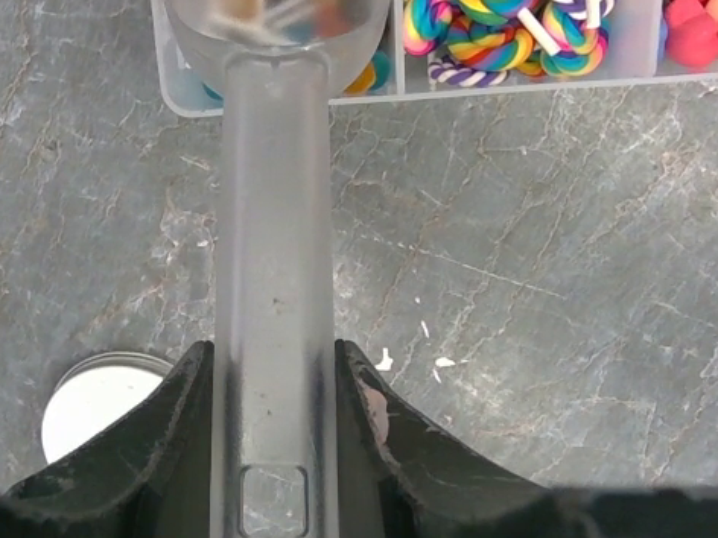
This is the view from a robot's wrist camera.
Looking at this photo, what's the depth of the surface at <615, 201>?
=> 26.4 cm
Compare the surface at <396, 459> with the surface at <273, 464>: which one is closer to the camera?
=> The surface at <396, 459>
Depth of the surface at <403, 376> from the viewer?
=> 28.7 cm
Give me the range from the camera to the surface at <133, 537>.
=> 5.4 cm
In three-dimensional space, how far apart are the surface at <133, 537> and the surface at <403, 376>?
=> 23.7 cm
